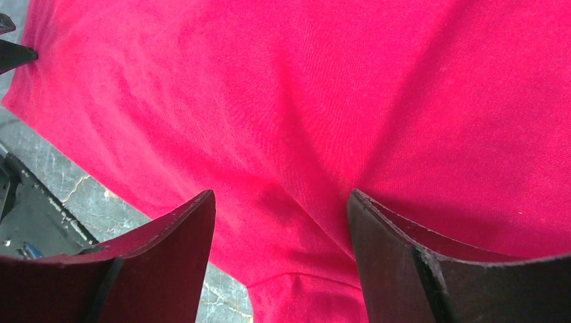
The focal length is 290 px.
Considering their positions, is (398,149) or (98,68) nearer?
(398,149)

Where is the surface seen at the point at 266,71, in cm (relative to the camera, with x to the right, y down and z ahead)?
(-1.0, -5.3, 16.9)

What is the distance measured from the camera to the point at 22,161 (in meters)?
0.34

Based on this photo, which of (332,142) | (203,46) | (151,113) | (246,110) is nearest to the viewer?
(332,142)

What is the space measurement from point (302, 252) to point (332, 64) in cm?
10.1

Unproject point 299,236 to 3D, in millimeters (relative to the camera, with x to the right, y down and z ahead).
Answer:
(9, 40, 157)

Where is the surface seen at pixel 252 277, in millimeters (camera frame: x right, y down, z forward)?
(-19, 70, 177)

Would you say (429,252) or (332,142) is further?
(332,142)

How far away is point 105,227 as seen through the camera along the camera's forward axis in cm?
25.4

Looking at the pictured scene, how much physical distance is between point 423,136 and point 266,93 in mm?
87

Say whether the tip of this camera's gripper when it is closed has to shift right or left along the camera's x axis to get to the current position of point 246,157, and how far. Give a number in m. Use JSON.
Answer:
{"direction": "left", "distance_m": 0.021}

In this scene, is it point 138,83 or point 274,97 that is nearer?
point 274,97

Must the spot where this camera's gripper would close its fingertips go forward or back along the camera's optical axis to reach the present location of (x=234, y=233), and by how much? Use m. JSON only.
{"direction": "forward", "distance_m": 0.029}

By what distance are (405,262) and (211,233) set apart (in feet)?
0.29

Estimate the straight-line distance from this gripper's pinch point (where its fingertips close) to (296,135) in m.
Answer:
0.03

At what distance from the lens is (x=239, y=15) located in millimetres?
183

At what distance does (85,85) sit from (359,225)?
289 mm

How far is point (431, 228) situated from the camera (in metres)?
0.13

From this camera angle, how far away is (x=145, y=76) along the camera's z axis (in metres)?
0.23

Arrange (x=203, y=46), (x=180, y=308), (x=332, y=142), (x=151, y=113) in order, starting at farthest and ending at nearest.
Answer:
(x=151, y=113), (x=203, y=46), (x=332, y=142), (x=180, y=308)

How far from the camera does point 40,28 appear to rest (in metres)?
0.33

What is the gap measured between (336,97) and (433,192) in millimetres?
65

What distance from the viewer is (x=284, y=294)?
0.16 metres

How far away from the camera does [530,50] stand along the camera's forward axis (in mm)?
115

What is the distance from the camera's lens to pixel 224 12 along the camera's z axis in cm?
18.9

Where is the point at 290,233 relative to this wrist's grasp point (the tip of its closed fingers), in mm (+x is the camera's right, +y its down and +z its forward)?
(5, 22, 10)

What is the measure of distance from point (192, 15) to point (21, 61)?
26.2cm
